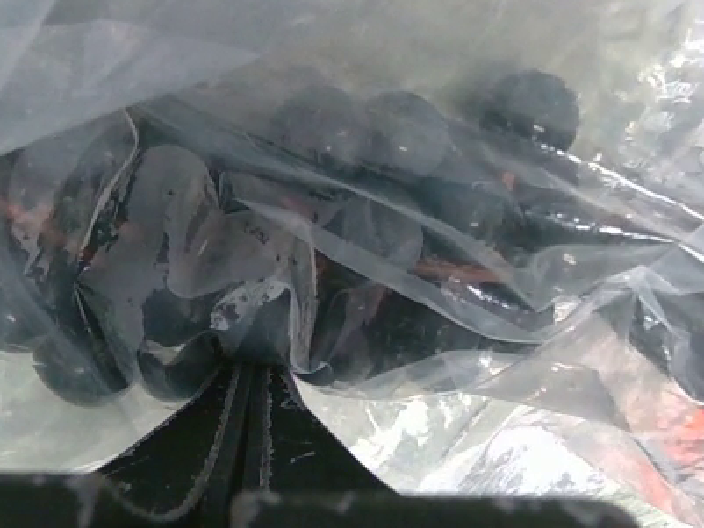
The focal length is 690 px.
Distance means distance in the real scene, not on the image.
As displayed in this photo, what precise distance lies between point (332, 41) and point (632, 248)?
3.28 inches

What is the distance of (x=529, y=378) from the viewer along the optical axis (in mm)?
194

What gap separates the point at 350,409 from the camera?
0.605ft

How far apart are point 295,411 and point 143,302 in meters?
0.04

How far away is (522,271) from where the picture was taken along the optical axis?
152 mm

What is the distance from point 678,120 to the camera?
0.17m

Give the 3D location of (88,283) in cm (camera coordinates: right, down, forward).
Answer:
(-4.6, 0.3, 11.7)

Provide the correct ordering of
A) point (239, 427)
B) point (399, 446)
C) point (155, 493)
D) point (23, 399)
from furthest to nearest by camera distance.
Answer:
point (399, 446) > point (23, 399) > point (239, 427) > point (155, 493)

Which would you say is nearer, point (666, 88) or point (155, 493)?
point (155, 493)

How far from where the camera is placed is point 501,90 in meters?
0.15

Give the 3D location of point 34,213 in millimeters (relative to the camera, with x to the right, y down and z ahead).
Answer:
(-52, -8, 108)

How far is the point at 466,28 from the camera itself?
0.458 ft

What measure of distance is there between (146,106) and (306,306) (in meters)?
0.04

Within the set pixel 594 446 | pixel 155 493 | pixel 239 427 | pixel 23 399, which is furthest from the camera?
pixel 594 446

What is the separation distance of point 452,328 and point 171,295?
0.06 meters

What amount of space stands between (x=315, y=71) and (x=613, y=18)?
6.7 cm

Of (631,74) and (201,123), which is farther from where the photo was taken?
(631,74)

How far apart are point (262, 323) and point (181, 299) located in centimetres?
1.5

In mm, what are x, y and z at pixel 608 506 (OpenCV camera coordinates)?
(13, 12, 35)

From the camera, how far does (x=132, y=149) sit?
0.370 feet

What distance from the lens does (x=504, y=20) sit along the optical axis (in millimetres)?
142

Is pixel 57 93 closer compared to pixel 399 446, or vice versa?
pixel 57 93

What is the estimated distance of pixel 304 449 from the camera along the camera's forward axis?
0.09m
